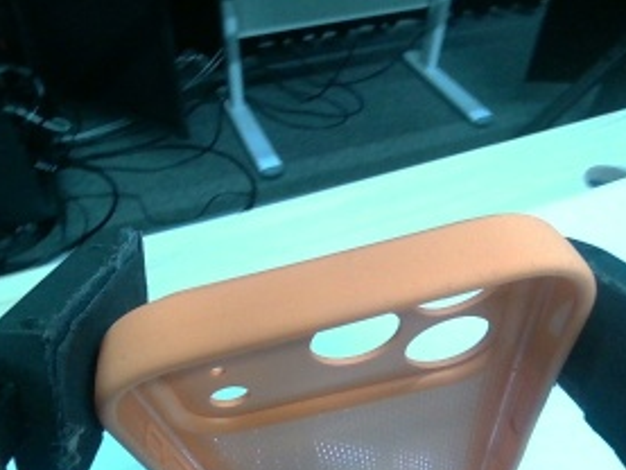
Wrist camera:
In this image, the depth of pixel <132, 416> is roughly 75 mm.
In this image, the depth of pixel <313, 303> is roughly 67 mm.
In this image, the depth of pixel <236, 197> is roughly 1367 mm.
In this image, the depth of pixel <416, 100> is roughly 1700 mm.
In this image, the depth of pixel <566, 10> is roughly 1366 mm.
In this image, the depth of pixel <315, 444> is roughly 100 mm.
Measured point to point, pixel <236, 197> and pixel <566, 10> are 1048 mm apart.
